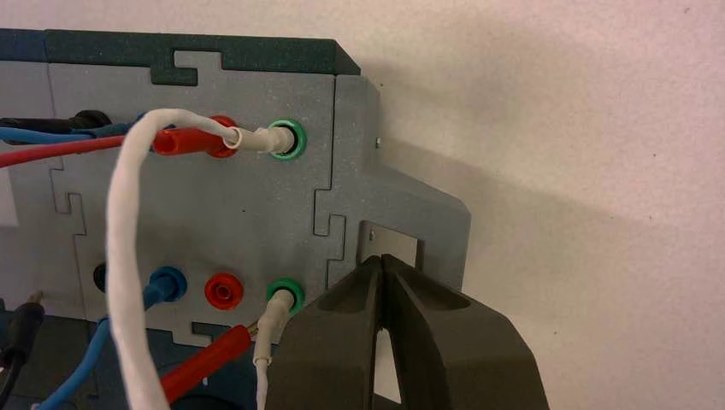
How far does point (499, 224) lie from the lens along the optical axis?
158 millimetres

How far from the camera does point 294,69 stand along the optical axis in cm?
10.4

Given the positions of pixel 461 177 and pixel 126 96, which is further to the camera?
pixel 461 177

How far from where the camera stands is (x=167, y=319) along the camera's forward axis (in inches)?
5.30

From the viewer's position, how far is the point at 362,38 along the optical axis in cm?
14.8

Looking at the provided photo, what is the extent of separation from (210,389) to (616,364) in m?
0.178

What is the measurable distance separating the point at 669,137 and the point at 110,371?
0.797ft

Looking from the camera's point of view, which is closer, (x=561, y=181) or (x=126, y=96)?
(x=126, y=96)

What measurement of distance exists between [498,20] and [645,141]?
0.076 meters

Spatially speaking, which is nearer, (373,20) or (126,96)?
(126,96)

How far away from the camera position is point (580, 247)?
15.6cm

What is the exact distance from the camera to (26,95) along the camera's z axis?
0.380 ft

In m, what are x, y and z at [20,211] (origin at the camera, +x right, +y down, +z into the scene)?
(-0.122, 0.002, 0.130)

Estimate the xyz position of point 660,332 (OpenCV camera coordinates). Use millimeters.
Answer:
(134, 56, 159)

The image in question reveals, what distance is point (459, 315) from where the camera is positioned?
8.4cm

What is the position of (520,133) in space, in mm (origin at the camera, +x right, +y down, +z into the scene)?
(67, -30, 149)

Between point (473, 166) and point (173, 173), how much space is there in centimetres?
11.6

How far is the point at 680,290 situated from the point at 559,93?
0.100m

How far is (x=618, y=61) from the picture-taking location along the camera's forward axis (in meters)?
0.139

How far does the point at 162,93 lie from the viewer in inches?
4.33

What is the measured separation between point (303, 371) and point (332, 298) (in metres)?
0.029
